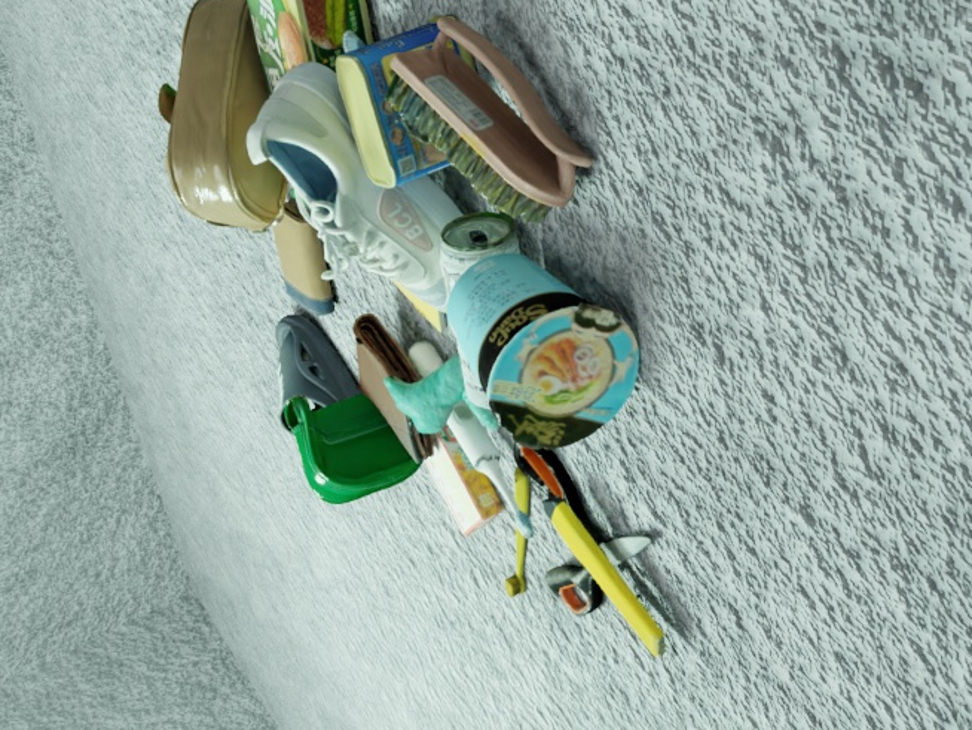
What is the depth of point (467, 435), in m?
1.190
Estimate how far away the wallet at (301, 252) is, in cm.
147.2
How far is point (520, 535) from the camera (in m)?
1.238
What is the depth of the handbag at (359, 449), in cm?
137.3
